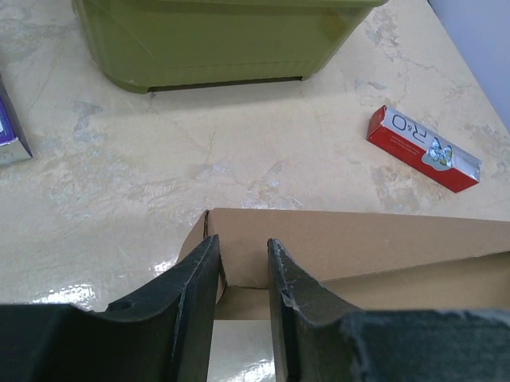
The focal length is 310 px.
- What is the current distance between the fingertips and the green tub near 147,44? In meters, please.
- approx 0.259 meters
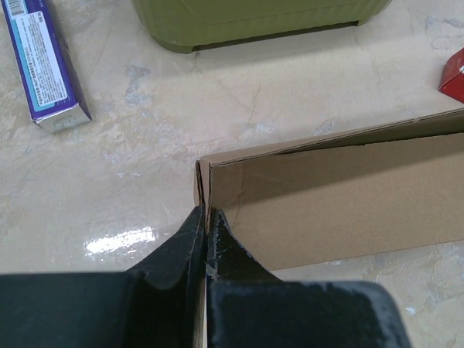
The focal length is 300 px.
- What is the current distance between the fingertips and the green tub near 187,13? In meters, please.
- approx 0.243 meters
